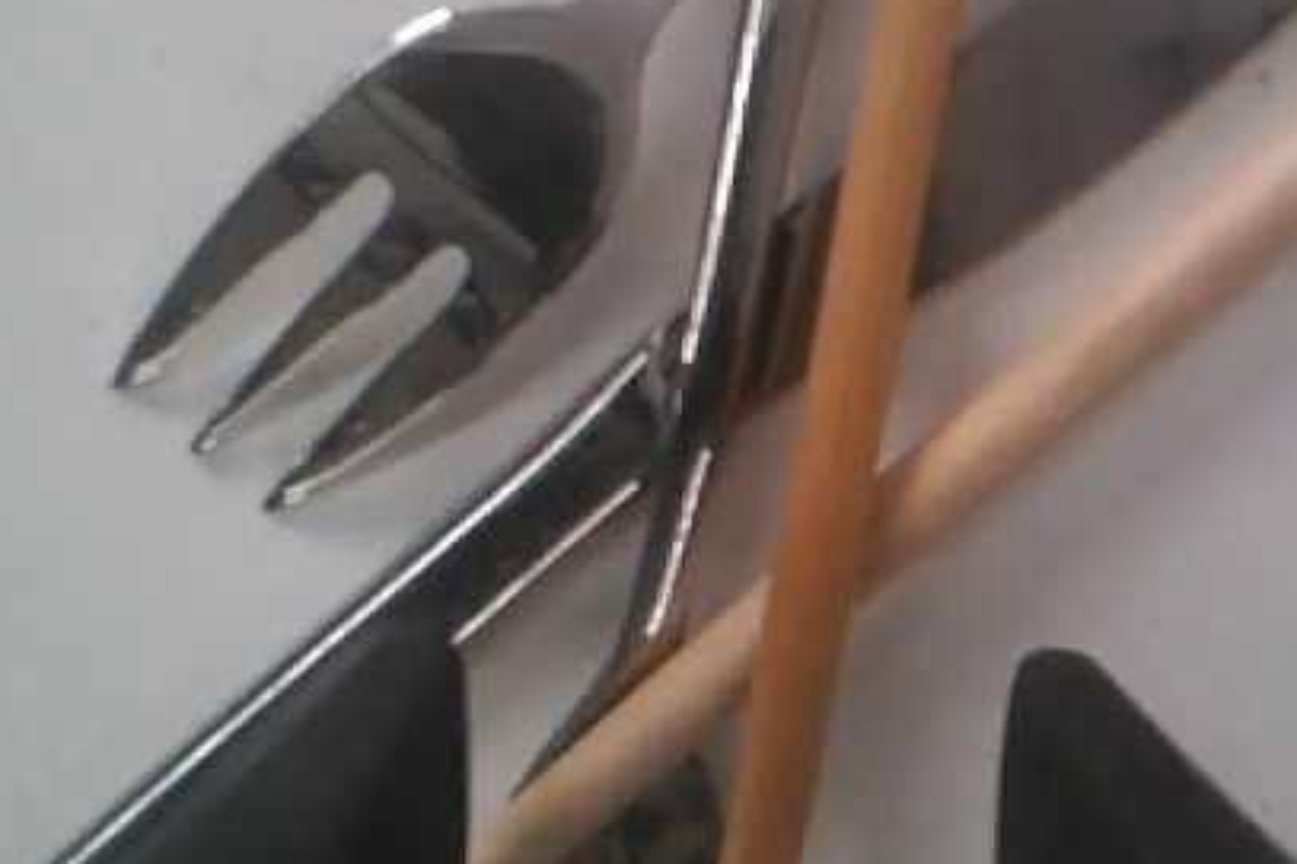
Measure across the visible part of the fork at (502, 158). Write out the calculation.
True span ≈ 2.3 cm
Edge pixels: (390, 45), (590, 246)
Span in pixels = √((590 - 390)² + (246 - 45)²) = 284 px
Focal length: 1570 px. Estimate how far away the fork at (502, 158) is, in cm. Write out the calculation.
Depth = focal length × true span / span in pixels = 1570 × 2.3 / 284 = 12.7 cm
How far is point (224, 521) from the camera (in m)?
0.142
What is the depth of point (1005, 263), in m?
0.143
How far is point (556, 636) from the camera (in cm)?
14.6
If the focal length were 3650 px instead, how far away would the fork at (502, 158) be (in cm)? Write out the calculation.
Depth = focal length × true span / span in pixels = 3650 × 2.3 / 284 = 29.6 cm
